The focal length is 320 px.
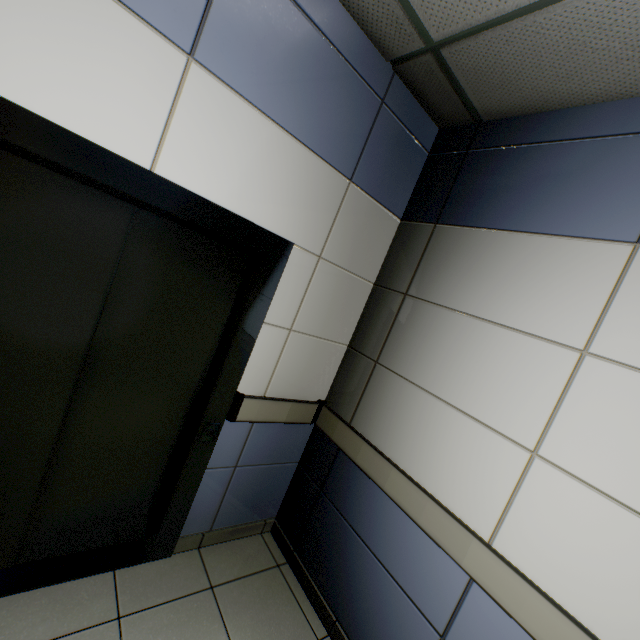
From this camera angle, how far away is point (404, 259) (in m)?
2.22

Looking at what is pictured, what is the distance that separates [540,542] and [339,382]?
139 centimetres

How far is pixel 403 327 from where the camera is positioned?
2100 mm

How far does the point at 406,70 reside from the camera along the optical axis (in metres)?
1.87

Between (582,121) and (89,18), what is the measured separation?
219 centimetres

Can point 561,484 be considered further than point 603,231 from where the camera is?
No

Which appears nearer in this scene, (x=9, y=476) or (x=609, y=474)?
(x=609, y=474)

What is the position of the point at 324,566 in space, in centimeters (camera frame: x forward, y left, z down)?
(211, -3, 163)

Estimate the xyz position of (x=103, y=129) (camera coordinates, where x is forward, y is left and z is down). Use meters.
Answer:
(1.24, 0.84, -0.74)

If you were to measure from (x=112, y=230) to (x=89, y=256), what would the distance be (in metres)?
0.15

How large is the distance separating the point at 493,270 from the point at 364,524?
66.5 inches

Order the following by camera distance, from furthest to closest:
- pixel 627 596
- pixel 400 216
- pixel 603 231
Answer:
pixel 400 216 → pixel 603 231 → pixel 627 596

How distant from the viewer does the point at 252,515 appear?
2400 millimetres

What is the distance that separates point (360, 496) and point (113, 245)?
6.50ft

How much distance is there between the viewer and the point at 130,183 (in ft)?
4.32

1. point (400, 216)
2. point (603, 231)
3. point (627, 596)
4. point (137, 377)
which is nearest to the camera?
point (627, 596)

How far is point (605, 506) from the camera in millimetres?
1239

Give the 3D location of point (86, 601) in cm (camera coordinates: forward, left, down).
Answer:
(164, 120, 144)

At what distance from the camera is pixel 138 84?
1259 millimetres

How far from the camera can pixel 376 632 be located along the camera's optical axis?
176 centimetres

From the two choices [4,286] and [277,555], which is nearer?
[4,286]

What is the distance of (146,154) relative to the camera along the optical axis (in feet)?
4.41

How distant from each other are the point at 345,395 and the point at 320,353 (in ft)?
1.18
